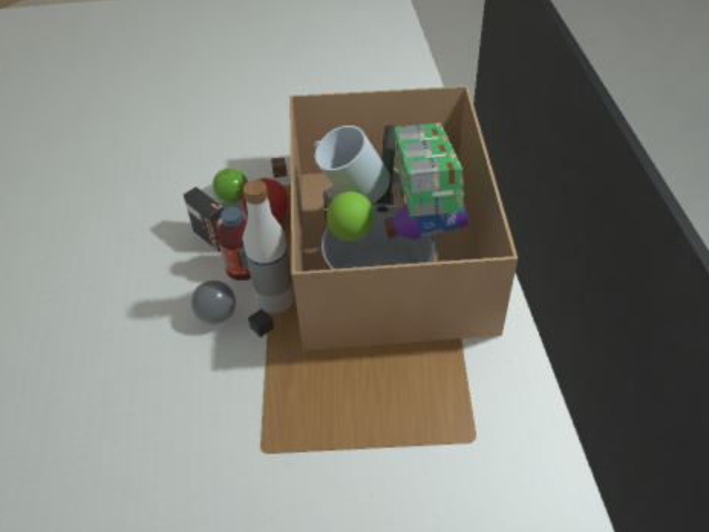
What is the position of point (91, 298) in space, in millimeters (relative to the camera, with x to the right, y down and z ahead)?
(-417, 51, 1157)

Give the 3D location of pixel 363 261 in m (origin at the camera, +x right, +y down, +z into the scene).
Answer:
(0.015, -0.007, 1.180)

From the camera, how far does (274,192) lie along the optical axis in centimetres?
121.0

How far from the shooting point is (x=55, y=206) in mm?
1306

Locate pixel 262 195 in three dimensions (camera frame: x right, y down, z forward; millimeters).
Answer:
(-122, -93, 968)

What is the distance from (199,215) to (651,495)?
3.067 ft

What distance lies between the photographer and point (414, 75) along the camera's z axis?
1549mm

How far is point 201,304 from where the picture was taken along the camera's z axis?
3.506ft

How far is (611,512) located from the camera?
1464 millimetres

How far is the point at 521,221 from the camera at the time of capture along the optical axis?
1847 mm

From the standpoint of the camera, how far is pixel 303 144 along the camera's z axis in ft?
4.223

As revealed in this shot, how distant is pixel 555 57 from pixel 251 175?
67.5cm

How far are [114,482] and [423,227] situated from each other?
54.6 centimetres

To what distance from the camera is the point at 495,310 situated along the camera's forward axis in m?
1.031

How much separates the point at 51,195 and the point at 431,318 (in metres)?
0.745

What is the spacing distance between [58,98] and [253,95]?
0.401 meters

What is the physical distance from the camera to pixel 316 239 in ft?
4.010

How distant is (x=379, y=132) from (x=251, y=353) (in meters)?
0.461
